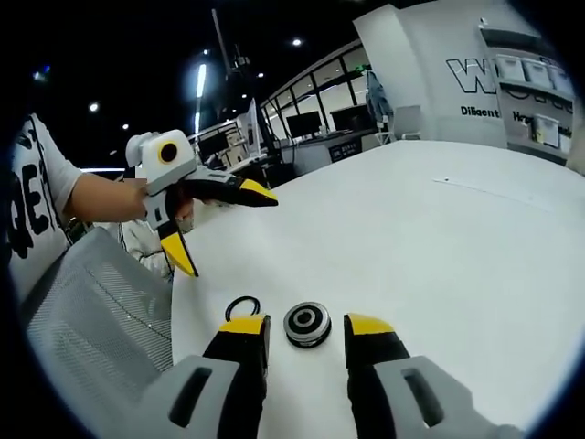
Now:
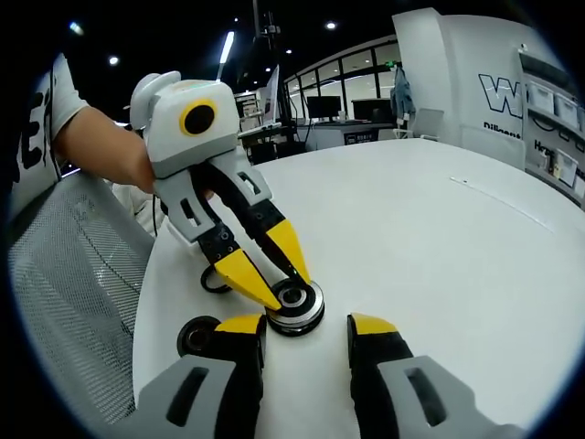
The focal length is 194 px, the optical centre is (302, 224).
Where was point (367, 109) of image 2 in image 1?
[347, 118]
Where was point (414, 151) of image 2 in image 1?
[396, 156]
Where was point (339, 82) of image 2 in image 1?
[315, 96]
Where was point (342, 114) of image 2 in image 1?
[323, 129]
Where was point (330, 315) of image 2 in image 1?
[335, 327]
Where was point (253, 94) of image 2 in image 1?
[234, 122]
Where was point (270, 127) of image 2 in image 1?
[257, 160]
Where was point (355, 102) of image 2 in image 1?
[333, 114]
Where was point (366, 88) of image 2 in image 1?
[342, 97]
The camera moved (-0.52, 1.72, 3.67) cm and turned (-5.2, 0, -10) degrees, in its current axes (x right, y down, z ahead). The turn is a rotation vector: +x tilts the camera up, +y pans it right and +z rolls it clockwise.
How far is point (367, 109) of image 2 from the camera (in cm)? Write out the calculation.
Same point in image 1: (347, 118)
Lens distortion: too large to triangulate
Depth ≈ 244.8 cm
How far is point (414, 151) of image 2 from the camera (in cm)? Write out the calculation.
Same point in image 1: (396, 156)
Lens distortion: too large to triangulate
Depth ≈ 56.4 cm
